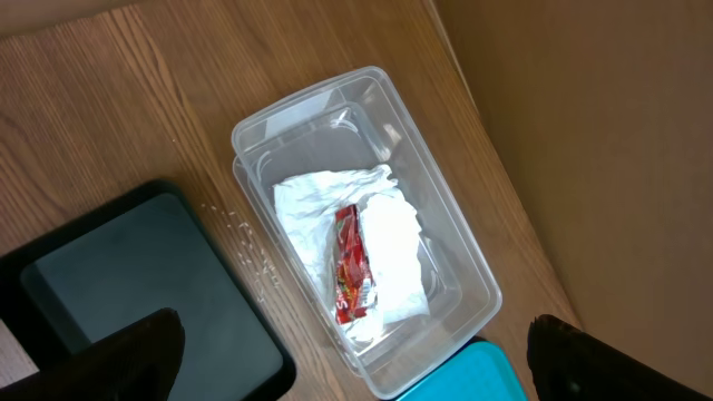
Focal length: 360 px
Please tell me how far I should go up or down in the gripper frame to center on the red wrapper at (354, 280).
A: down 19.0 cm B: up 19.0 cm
A: down 19.0 cm
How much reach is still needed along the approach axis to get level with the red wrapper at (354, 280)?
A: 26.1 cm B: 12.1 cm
A: 26.1 cm
